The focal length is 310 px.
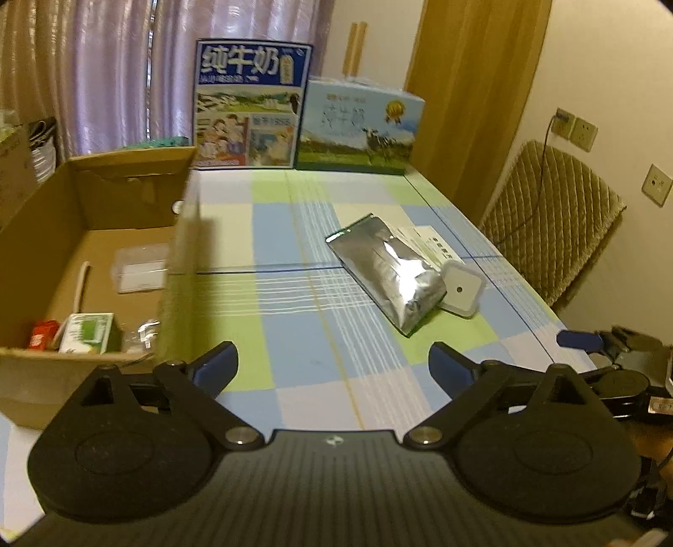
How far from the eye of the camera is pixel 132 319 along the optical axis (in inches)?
11.66

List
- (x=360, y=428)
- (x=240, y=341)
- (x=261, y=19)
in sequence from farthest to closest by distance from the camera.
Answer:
(x=261, y=19) > (x=240, y=341) > (x=360, y=428)

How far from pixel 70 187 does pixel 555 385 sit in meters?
0.53

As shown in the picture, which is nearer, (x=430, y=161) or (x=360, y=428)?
(x=360, y=428)

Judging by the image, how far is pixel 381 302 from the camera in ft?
1.25

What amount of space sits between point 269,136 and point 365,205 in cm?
24.3

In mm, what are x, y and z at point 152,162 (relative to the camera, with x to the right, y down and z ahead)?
(-248, -145, 356)

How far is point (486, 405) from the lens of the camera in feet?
0.23

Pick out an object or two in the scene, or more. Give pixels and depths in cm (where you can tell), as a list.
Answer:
- cardboard box (84, 236): 37.1 cm
- green-and-white carton (88, 333): 23.1 cm
- white square night light (461, 290): 38.7 cm
- crinkled silver foil pouch (389, 274): 38.2 cm
- red packet (42, 335)
- clear plastic case (141, 269)

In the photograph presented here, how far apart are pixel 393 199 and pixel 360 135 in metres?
0.16

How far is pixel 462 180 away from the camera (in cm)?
100.2

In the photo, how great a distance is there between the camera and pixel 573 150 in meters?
0.72

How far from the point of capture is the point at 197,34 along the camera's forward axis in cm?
102.8

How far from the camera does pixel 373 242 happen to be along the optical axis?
1.336 ft

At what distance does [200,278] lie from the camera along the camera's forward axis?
369 millimetres

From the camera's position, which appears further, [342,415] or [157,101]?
[157,101]

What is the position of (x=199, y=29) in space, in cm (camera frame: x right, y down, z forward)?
(-61.9, -109.3, 101.4)

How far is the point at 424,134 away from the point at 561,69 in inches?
22.82
